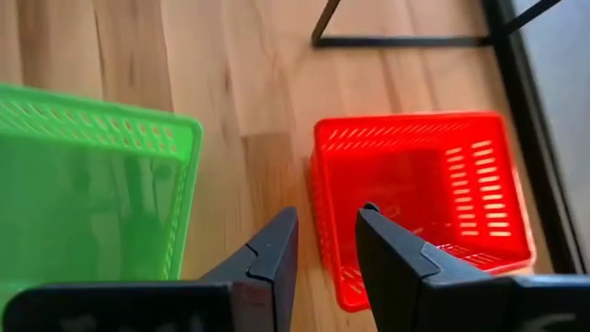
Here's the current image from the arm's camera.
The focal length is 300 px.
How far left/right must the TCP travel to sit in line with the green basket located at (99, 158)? Left 141 millimeters
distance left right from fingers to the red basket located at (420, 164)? Right 95 millimeters
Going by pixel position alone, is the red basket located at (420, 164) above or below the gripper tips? Above
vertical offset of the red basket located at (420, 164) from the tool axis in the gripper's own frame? Down 35 millimeters
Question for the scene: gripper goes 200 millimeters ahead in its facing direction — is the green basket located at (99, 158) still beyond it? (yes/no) No
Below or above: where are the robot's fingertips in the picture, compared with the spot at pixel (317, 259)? Above
